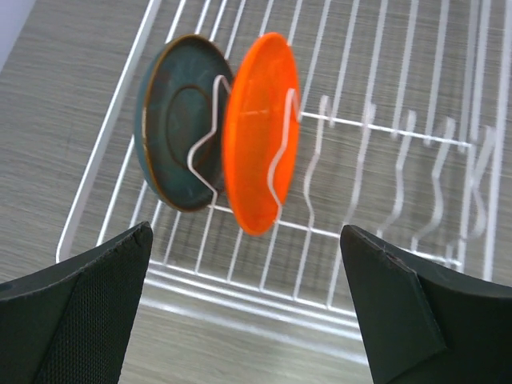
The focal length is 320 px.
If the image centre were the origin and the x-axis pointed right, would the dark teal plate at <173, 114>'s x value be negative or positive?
Negative.

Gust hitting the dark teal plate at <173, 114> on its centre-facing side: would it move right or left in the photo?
Left.

